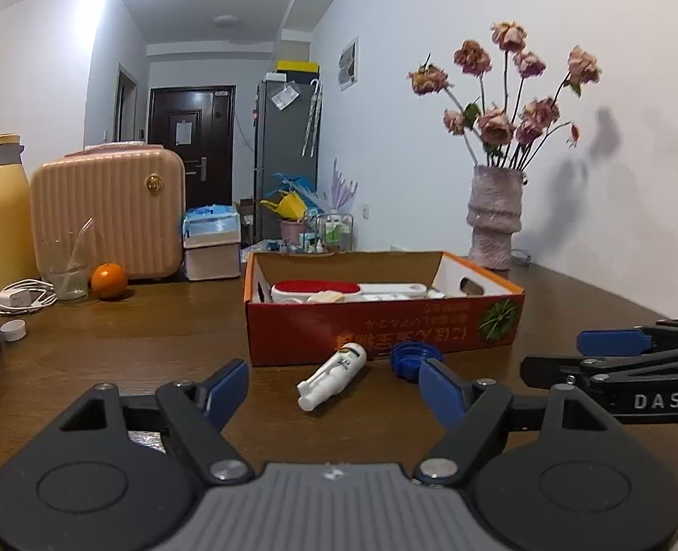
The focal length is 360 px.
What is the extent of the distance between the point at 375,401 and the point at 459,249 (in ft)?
3.525

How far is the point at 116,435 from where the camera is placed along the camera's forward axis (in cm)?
6.1

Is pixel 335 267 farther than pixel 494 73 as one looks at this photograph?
No

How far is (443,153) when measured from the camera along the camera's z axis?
4.328 ft

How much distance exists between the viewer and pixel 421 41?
1.342 meters

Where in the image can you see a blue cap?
(413, 357)

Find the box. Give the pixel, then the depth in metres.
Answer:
(384, 333), 0.366 metres

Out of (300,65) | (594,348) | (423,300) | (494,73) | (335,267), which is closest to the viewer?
(594,348)

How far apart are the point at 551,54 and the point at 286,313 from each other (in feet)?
3.195

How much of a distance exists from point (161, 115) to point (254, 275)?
4725mm

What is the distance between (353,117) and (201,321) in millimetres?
2140

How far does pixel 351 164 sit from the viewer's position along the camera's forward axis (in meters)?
2.344

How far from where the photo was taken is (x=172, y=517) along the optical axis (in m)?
0.043

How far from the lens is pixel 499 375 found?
0.345 metres

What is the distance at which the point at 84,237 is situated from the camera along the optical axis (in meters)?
0.493

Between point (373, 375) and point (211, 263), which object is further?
point (211, 263)

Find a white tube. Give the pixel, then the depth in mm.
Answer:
(332,376), 301 mm

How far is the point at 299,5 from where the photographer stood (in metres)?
2.624

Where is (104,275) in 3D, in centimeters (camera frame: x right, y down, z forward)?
(-36.8, 0.1, 47.8)

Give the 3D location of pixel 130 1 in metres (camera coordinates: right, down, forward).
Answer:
(-1.976, -2.619, 2.224)
